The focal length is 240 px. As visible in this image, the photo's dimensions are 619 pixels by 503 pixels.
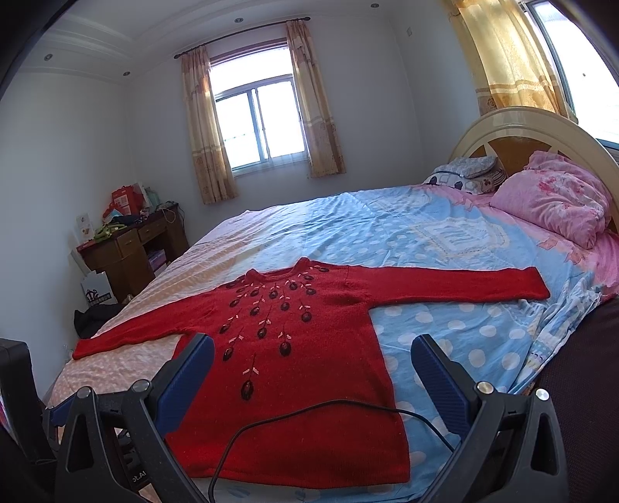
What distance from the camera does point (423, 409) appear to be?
0.727ft

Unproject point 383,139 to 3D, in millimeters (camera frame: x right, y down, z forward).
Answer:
(698, -1219, 2041)

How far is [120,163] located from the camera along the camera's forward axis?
1795mm

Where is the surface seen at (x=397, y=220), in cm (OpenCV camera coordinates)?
(30.4, -15.6, 80.6)

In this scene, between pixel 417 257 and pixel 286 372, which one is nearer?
pixel 286 372

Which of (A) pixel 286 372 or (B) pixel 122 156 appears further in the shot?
(B) pixel 122 156

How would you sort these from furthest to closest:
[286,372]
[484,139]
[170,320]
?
1. [484,139]
2. [170,320]
3. [286,372]

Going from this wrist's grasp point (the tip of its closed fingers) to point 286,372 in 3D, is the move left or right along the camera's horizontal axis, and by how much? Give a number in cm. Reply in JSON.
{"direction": "left", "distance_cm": 3.6}

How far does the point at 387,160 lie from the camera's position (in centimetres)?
211.4

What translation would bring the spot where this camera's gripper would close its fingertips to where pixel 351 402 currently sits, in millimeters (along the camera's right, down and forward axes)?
(46, 129, 121)

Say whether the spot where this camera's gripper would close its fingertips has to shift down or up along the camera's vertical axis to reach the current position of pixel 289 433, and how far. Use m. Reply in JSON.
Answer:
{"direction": "down", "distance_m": 0.154}

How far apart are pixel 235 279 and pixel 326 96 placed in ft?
6.888

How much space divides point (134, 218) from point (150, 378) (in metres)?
1.861

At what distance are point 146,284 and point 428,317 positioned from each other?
6.704 ft

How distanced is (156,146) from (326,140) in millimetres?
1870

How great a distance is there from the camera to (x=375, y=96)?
6.148 feet

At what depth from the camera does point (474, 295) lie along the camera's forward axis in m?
0.354

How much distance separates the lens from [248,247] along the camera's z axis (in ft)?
2.765

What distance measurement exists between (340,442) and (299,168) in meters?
2.296

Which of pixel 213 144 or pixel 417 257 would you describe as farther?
pixel 213 144

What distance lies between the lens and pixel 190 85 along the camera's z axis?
1.702m

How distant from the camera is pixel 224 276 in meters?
0.637

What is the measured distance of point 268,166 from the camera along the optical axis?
2.194 m

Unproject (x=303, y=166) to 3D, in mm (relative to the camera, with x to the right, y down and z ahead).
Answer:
(-83, -954, 2191)

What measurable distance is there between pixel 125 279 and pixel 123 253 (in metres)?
0.204

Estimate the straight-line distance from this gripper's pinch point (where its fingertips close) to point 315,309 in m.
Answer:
0.291

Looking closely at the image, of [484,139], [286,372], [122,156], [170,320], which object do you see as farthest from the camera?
[122,156]
